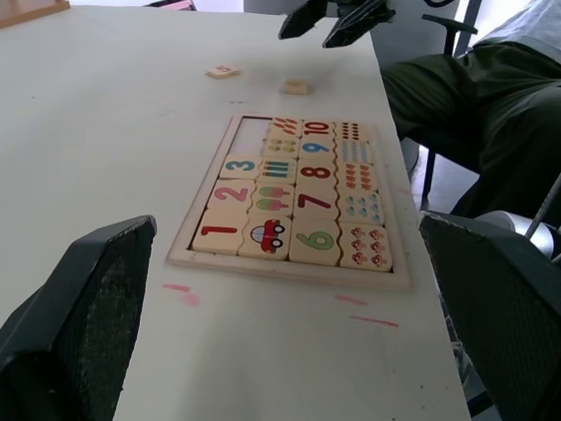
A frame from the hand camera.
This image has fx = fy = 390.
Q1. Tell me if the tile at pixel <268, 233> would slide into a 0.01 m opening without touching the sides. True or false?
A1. False

